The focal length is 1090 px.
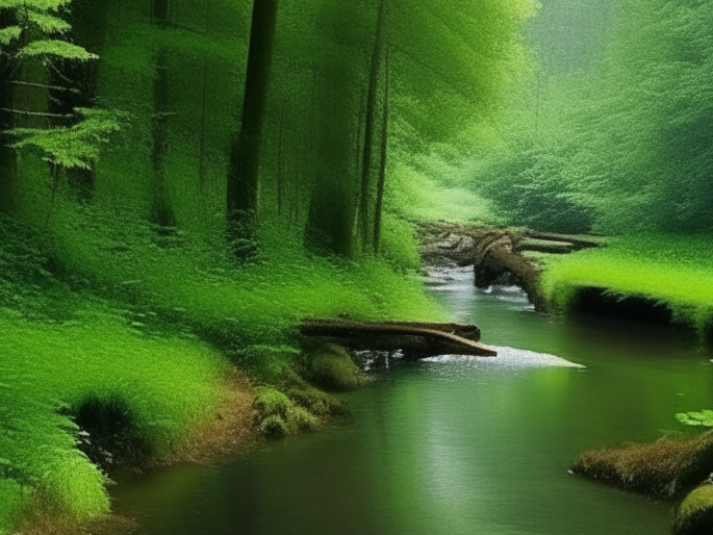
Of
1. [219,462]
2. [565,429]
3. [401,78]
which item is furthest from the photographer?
[401,78]

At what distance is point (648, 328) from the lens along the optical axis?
21683 mm

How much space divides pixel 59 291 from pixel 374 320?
5721 mm

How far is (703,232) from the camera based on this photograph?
101 ft

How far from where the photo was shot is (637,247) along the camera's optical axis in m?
29.7

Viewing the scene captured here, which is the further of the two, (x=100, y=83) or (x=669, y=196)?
(x=669, y=196)

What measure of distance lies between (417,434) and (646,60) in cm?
2497

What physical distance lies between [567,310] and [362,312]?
871 cm

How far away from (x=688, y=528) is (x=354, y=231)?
12.8 metres

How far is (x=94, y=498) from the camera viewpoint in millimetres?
8008

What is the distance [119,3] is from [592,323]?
11.1 m

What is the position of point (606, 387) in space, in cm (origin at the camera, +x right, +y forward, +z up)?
(337, 1455, -162)

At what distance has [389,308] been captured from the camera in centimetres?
1793

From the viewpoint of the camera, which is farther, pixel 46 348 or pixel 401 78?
pixel 401 78

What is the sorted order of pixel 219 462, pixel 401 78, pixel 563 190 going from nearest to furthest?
pixel 219 462 → pixel 401 78 → pixel 563 190

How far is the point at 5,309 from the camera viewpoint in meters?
10.4

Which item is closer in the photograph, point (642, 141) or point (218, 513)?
point (218, 513)

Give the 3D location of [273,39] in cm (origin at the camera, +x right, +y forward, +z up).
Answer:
(-108, 1452, 299)

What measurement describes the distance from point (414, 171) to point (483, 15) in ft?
44.4

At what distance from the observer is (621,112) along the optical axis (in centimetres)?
3417

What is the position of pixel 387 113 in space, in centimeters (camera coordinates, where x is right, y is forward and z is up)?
(59, 2043, 285)

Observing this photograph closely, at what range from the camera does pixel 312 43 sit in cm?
1931

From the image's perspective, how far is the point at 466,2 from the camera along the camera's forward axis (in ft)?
64.1
